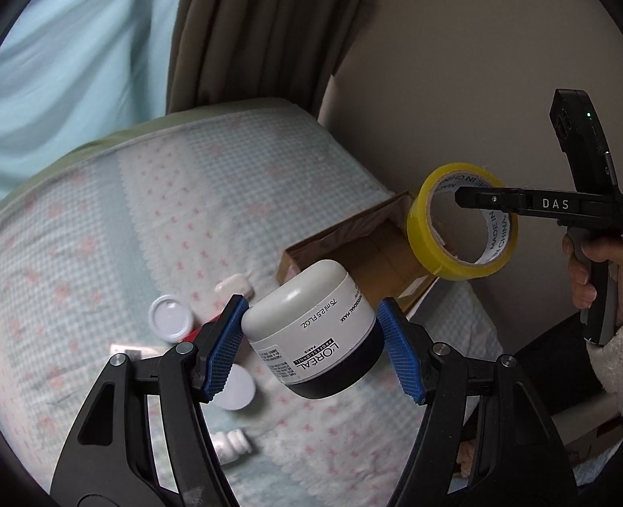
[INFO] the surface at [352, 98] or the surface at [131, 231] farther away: surface at [352, 98]
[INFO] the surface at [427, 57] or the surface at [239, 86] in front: surface at [427, 57]
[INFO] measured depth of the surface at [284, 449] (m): 0.304
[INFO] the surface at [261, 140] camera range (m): 0.606
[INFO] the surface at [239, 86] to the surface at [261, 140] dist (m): 0.239
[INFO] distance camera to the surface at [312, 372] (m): 0.087
